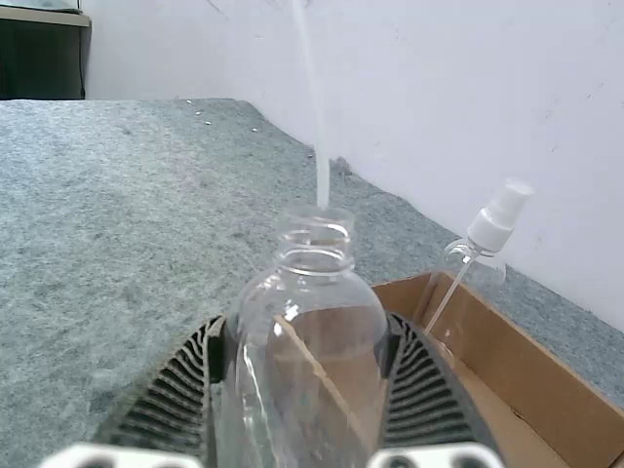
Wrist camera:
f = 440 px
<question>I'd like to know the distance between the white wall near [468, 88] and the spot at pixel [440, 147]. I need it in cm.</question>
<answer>About 8.1 cm.</answer>
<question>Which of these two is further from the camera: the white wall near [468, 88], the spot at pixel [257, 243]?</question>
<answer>The white wall near [468, 88].</answer>
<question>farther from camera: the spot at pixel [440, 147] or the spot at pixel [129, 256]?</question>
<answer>The spot at pixel [440, 147].</answer>
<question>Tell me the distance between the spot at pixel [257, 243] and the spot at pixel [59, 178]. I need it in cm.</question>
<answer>About 21.8 cm.</answer>
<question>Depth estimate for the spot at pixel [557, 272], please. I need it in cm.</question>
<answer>About 52.5 cm.</answer>
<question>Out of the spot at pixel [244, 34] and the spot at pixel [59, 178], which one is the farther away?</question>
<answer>The spot at pixel [244, 34].</answer>
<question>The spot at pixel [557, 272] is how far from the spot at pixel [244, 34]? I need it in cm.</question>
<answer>About 64.3 cm.</answer>
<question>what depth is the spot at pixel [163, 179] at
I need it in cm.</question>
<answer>About 50.6 cm.</answer>
